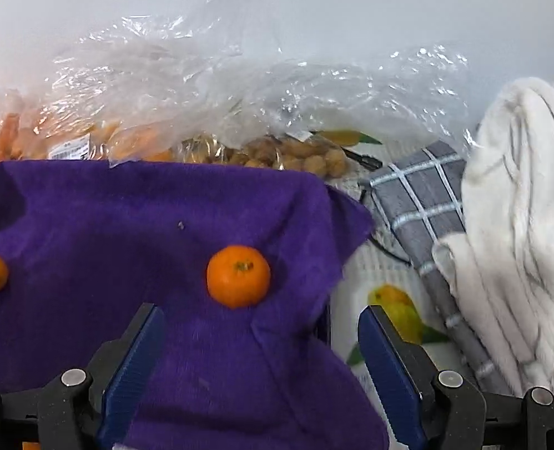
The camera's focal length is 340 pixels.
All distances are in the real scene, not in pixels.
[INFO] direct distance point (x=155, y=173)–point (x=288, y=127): 118 millimeters
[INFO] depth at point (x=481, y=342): 191 millimeters
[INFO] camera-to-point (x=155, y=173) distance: 273 millimeters
